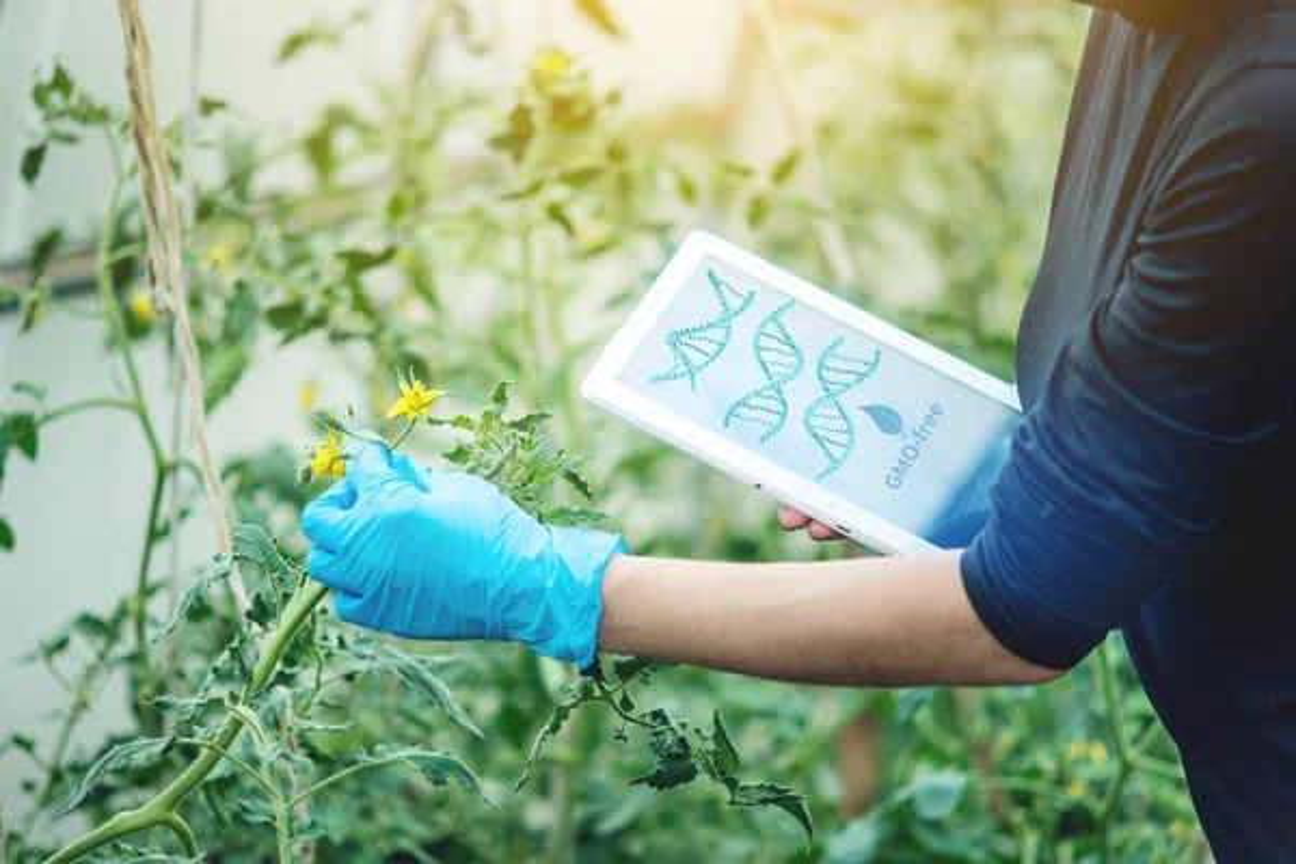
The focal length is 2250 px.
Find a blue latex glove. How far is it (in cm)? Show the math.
Pixel: (454, 558)
Edges: (303, 515), (601, 605)
Apparent size = √((601 − 303)² + (605 − 515)²) = 311 px
Real size ≈ 15.7 cm
Distance from the camera = focal length × real size ÷ apparent size = 2250 × 15.7 ÷ 311 = 113.6 cm
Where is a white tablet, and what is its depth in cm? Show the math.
Pixel: (811, 398)
Edges: (629, 320), (992, 484)
Apparent size = √((992 − 629)² + (484 − 320)²) = 398 px
Real size ≈ 22.4 cm
Distance from the camera = focal length × real size ÷ apparent size = 2250 × 22.4 ÷ 398 = 126.6 cm
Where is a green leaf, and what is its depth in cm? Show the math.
Pixel: (428, 765)
Edges: (361, 754), (480, 783)
Apparent size = √((480 − 361)² + (783 − 754)²) = 122 px
Real size ≈ 6.2 cm
Distance from the camera = focal length × real size ÷ apparent size = 2250 × 6.2 ÷ 122 = 114.3 cm
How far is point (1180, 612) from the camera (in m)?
1.17
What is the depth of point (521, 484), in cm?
111.6
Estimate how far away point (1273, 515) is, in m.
1.10
